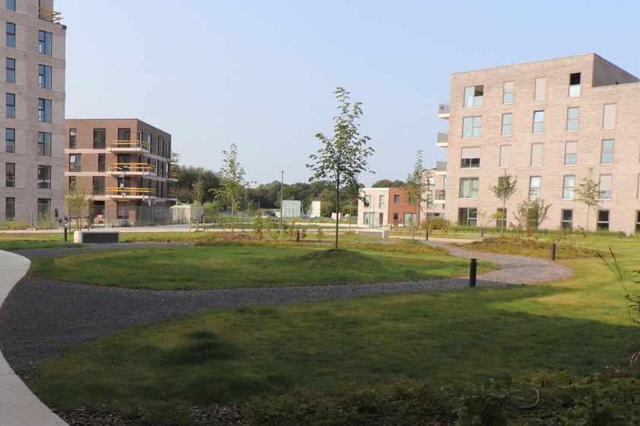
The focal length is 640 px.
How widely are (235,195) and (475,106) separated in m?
27.4

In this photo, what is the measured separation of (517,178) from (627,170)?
878 cm

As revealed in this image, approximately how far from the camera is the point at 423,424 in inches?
227

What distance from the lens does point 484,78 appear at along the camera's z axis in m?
67.9

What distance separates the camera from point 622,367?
27.5ft

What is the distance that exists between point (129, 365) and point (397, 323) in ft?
17.5

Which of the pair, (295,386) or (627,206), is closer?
(295,386)

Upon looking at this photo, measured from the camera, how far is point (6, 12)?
5271cm

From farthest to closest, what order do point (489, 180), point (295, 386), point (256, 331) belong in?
1. point (489, 180)
2. point (256, 331)
3. point (295, 386)

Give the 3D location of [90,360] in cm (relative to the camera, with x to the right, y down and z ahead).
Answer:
(-292, 187, 765)

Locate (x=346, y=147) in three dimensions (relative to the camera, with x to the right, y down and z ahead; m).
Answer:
(0.90, -2.67, 27.48)

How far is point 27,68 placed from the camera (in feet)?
180

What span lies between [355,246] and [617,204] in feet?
114

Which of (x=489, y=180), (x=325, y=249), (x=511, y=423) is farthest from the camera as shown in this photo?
(x=489, y=180)

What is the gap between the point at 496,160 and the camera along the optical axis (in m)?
66.7

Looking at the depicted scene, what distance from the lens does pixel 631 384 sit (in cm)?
629

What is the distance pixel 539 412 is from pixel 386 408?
1328 millimetres

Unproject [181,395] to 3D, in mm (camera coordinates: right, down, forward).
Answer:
(-1433, 1877, 6356)

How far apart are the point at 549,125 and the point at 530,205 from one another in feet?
41.2

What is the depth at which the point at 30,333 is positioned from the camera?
907 centimetres

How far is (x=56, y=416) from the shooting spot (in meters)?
5.28

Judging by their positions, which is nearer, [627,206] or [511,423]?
[511,423]

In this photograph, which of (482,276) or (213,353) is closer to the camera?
(213,353)
